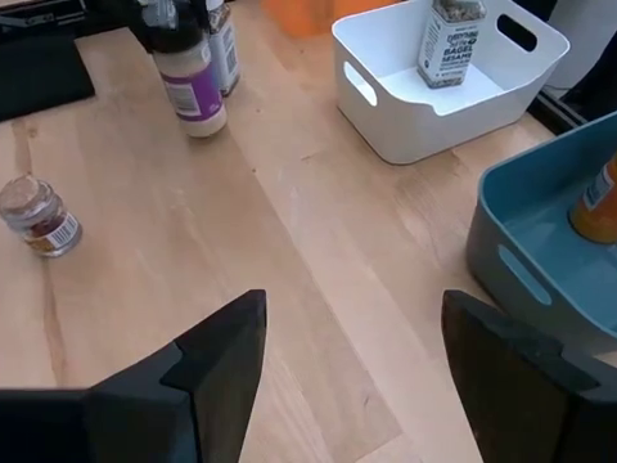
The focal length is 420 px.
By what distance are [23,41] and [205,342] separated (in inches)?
22.30

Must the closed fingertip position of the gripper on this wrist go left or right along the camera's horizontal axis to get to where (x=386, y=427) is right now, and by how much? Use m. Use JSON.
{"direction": "right", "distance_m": 0.038}

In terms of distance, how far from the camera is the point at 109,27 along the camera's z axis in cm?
52.8

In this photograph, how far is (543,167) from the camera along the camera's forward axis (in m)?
0.33

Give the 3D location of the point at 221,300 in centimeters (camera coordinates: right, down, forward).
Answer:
(-6.7, 5.3, 32.2)

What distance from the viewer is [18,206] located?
0.969 ft

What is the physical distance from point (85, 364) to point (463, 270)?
0.29 metres

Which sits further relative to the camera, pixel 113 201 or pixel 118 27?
pixel 118 27

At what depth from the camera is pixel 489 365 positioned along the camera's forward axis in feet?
0.26

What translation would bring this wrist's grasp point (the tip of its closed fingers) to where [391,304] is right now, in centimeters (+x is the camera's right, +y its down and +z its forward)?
(5.1, 3.7, 21.1)

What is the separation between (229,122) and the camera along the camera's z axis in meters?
0.43

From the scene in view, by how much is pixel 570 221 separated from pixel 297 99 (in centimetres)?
29.3

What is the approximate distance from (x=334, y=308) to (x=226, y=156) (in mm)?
188

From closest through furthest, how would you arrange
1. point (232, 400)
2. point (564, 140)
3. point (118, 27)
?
point (232, 400), point (564, 140), point (118, 27)

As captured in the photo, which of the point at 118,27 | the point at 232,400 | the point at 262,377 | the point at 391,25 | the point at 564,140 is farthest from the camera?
the point at 118,27

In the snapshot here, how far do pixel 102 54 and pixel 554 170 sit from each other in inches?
19.86

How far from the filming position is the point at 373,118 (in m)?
0.38

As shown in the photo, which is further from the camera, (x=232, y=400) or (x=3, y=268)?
(x=3, y=268)

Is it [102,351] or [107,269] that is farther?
[107,269]

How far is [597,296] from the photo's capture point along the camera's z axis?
0.32 meters

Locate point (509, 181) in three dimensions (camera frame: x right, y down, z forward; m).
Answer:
(0.154, -0.038, 0.316)

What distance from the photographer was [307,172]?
39.5 cm

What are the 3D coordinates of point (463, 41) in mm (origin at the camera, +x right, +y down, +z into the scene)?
(156, -192, 417)

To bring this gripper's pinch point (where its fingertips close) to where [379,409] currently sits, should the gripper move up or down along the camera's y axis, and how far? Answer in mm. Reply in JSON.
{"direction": "down", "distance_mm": 100}

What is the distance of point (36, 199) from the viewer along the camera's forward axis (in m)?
0.30

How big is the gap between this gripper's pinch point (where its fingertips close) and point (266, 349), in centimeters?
20.7

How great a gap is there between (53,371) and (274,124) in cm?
29.0
